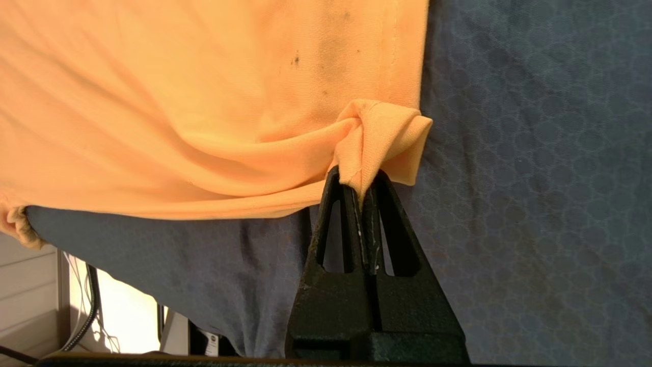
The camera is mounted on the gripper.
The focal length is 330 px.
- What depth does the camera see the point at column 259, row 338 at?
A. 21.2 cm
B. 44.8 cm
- A.
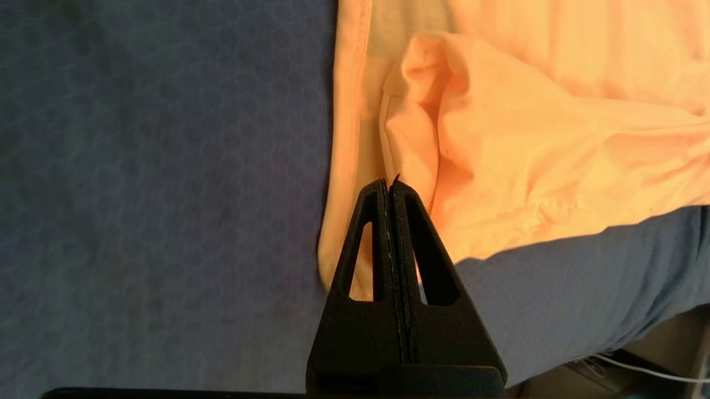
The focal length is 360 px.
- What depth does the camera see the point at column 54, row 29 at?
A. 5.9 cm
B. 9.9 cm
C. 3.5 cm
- B.
